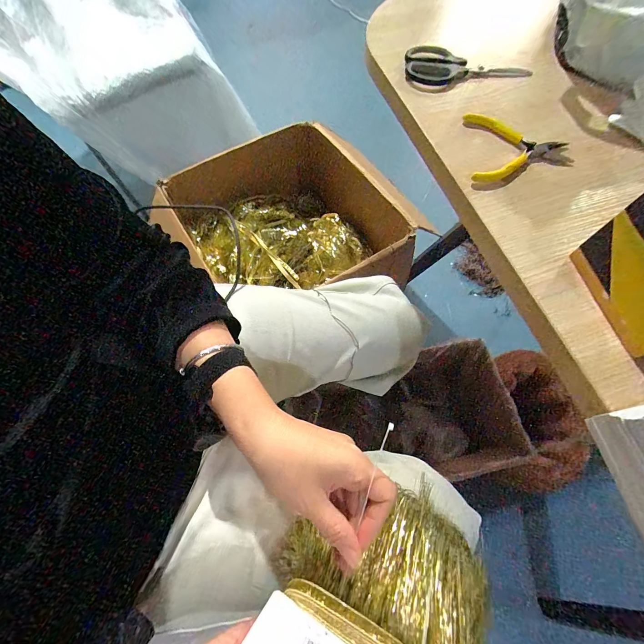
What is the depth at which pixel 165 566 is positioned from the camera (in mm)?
312

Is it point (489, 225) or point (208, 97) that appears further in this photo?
point (208, 97)

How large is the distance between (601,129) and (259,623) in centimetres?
58.6

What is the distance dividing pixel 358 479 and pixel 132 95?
1171mm

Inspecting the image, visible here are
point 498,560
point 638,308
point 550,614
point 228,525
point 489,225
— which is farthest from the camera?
point 498,560

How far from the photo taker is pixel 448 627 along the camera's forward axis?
0.251 m

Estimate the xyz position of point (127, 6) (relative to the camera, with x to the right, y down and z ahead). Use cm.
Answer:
(-56.5, -91.4, 91.2)

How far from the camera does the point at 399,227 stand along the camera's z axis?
75.6 centimetres

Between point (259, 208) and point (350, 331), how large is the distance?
606mm

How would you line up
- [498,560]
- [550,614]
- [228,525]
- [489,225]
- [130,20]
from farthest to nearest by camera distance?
[130,20]
[498,560]
[550,614]
[228,525]
[489,225]

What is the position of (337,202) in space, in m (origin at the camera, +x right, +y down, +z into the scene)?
(0.044, -0.338, 0.892)

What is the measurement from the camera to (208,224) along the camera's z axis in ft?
2.871

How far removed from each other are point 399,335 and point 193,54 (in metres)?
1.030

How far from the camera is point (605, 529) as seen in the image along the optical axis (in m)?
0.697

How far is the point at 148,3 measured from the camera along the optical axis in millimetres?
915

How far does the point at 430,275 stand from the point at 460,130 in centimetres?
94.4

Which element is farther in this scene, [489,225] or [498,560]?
[498,560]

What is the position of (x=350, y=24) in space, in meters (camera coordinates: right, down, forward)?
(0.160, -1.677, 1.775)

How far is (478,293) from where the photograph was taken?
115.2 centimetres

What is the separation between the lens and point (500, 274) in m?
1.090

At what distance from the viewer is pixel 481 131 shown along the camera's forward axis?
0.354m

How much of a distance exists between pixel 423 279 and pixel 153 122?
1.069 metres

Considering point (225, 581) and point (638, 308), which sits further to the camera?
point (225, 581)
